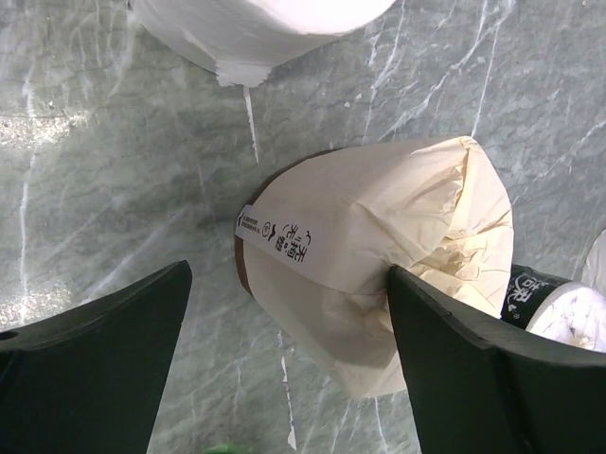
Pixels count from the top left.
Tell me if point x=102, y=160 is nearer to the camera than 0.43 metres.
yep
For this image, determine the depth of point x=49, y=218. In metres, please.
0.188 metres
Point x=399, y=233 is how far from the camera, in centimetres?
13.8 centimetres
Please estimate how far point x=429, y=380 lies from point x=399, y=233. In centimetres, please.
5.5 centimetres
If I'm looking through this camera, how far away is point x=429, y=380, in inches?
4.0 inches
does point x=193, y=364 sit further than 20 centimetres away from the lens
yep
